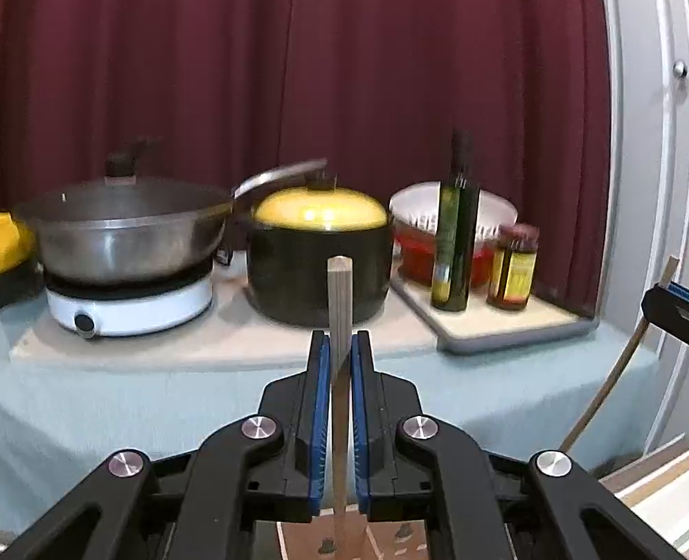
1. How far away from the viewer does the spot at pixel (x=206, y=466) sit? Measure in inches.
~2.8 in
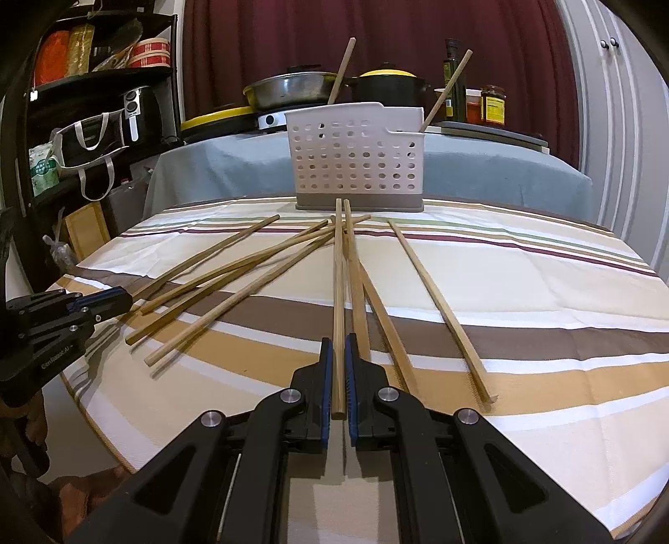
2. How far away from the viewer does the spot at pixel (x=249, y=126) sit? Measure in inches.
~28.3 in
